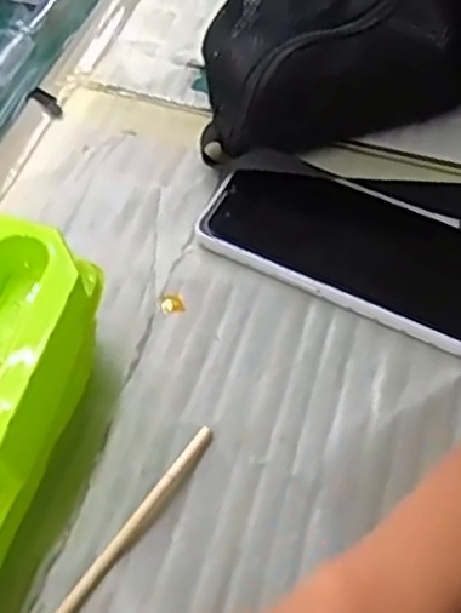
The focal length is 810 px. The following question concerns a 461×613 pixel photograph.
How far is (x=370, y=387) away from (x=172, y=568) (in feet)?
0.433

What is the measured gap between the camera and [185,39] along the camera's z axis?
554 millimetres

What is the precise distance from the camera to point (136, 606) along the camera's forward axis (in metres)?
0.345

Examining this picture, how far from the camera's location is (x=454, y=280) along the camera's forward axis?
44.1 cm

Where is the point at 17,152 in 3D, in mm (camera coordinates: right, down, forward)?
(-132, -96, 492)

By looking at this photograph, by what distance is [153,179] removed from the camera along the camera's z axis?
47.7 centimetres

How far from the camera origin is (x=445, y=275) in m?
0.444

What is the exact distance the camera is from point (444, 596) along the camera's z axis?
304 millimetres

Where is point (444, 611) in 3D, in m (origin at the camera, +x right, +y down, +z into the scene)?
(0.074, 0.105, 0.300)

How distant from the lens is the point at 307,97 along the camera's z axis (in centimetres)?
48.7

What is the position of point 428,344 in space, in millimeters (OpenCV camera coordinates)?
(100, 19, 427)

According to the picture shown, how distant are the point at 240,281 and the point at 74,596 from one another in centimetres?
18.0

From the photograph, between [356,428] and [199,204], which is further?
[199,204]

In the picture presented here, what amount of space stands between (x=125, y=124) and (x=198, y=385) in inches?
7.57

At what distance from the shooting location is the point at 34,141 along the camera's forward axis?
1.632ft

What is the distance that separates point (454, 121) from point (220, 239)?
0.603ft

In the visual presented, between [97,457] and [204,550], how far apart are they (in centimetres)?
6.5

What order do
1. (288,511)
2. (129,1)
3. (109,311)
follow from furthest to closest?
(129,1), (109,311), (288,511)

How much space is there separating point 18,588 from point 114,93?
0.315 m

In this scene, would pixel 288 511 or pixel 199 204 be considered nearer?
pixel 288 511

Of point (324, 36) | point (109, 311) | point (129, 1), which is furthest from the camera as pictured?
point (129, 1)

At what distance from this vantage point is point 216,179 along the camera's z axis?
1.558 ft

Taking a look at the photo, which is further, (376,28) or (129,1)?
(129,1)
